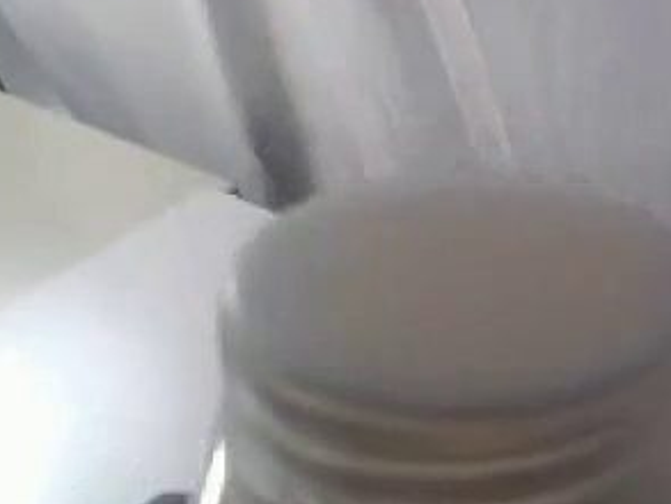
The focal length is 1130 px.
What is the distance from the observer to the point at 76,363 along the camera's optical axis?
1073 mm

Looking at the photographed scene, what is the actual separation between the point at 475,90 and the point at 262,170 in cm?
61.5

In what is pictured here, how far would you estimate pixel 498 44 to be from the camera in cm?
88.3

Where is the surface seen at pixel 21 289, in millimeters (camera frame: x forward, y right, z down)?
(1264, -335, 41)

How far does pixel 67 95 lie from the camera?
2.211m

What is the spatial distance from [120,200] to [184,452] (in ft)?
1.869

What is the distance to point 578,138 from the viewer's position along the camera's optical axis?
0.859 meters

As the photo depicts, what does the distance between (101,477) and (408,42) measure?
1.480 ft

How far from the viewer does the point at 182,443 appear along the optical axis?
0.896m

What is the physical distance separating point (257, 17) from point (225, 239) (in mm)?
256

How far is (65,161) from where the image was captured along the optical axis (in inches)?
62.79

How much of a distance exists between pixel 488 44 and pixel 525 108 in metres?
0.059

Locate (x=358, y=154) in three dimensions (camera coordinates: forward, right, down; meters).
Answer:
(1.234, 0.025, -0.106)

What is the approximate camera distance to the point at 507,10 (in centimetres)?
84.6

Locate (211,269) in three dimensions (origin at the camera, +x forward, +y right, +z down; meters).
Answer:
(1.147, -0.122, 0.017)

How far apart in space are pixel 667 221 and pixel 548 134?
0.129 meters

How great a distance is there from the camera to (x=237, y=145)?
5.108ft

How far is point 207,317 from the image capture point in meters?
1.059
